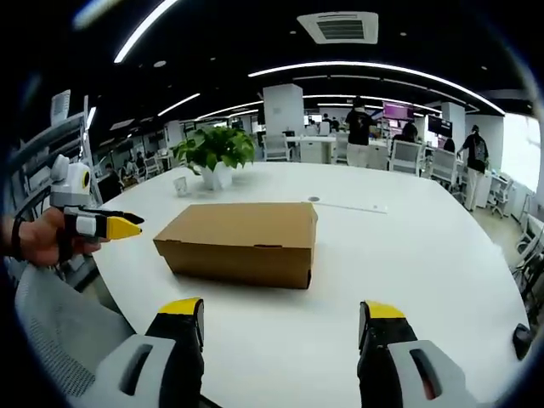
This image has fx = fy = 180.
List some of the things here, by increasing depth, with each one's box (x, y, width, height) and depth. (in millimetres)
1. brown cardboard box: [154, 203, 163, 86], 256 mm
2. green potted plant: [173, 127, 81, 63], 680 mm
3. white office chair: [389, 140, 33, 37], 2064 mm
4. computer monitor: [382, 103, 32, 17], 2348 mm
5. white office chair: [368, 145, 20, 25], 2540 mm
6. white office chair: [333, 133, 15, 31], 2906 mm
7. white office chair: [263, 134, 28, 28], 3307 mm
8. white office chair: [144, 156, 17, 23], 4095 mm
9. white office chair: [319, 122, 12, 14], 5008 mm

